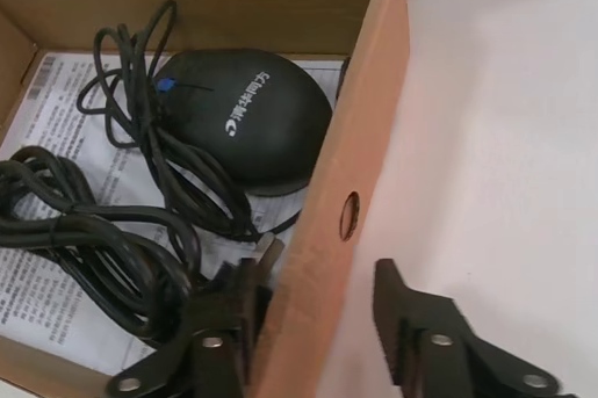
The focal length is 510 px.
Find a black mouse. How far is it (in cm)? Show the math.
Pixel: (245, 103)
Edges: (211, 154), (285, 58)
Size in pixels = sqrt((285 - 211)^2 + (154 - 58)^2) = 121 px
Physical size ≈ 5.0 cm
Distance from the camera = focal length * physical size / size in pixels = 510 * 5.0 / 121 = 21.1 cm
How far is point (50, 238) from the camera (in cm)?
22.2
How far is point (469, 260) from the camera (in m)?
0.195
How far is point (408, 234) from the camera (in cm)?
20.6
